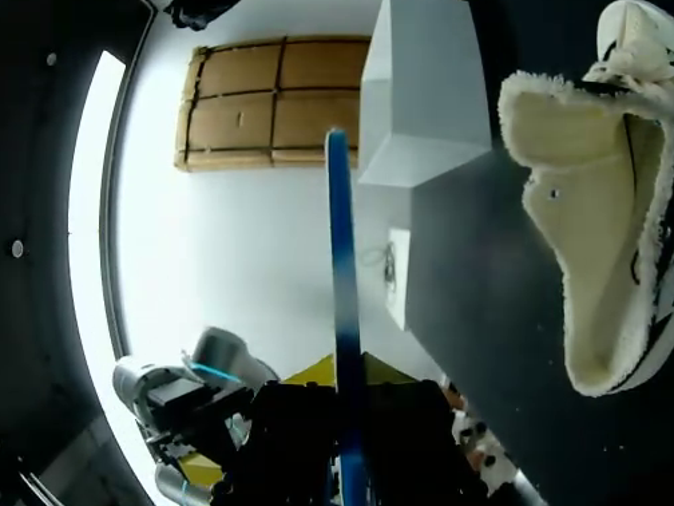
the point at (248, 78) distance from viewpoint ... 133 cm.
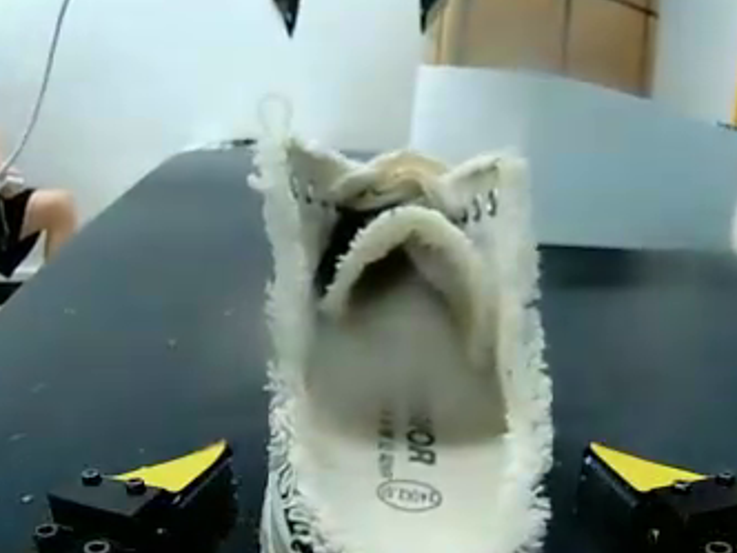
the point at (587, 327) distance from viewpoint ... 26 cm.
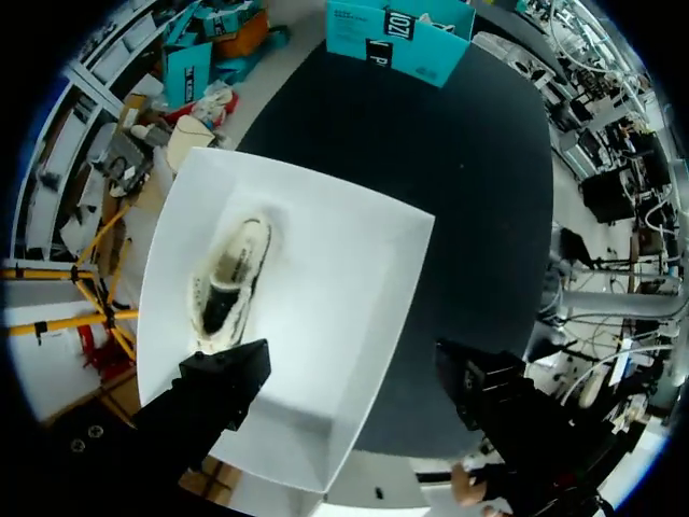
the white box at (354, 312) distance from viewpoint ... 34 cm.
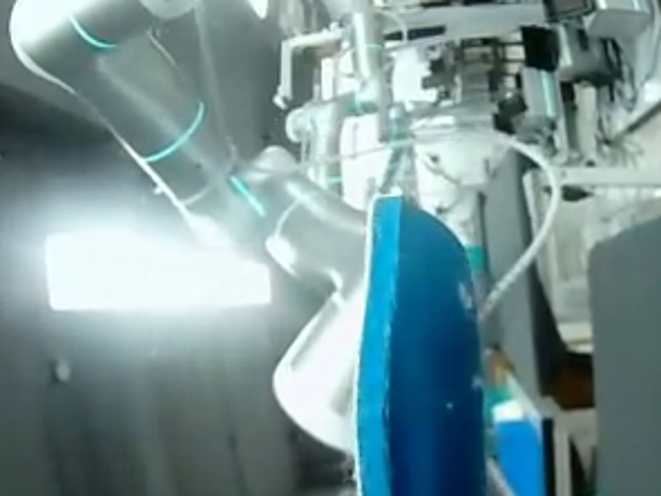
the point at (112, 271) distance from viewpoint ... 204 cm.
